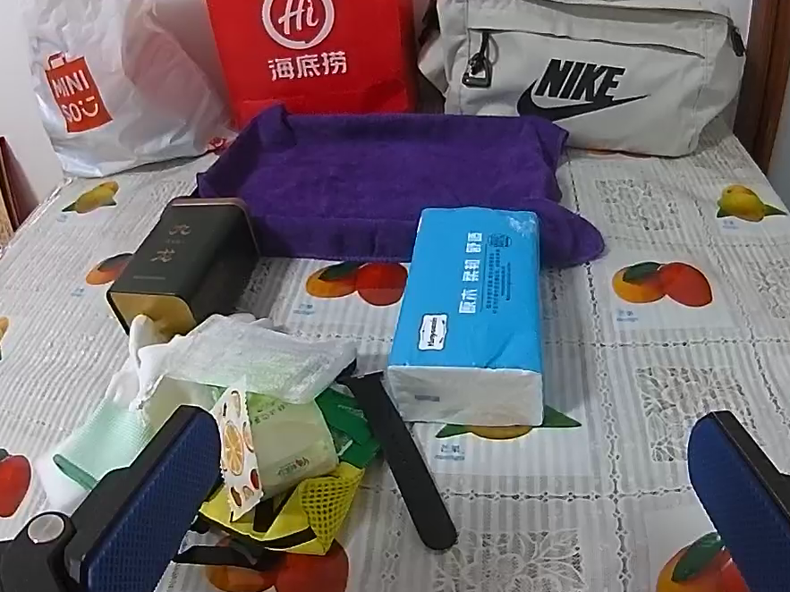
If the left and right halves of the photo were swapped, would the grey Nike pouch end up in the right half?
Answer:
no
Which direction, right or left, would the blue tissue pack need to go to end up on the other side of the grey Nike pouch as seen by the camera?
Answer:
right
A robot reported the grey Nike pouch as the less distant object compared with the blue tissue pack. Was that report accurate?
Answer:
no
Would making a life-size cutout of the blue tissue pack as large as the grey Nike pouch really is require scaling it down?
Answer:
no
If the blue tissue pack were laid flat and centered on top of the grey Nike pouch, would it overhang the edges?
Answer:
no
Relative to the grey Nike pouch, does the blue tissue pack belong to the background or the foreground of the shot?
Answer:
the foreground
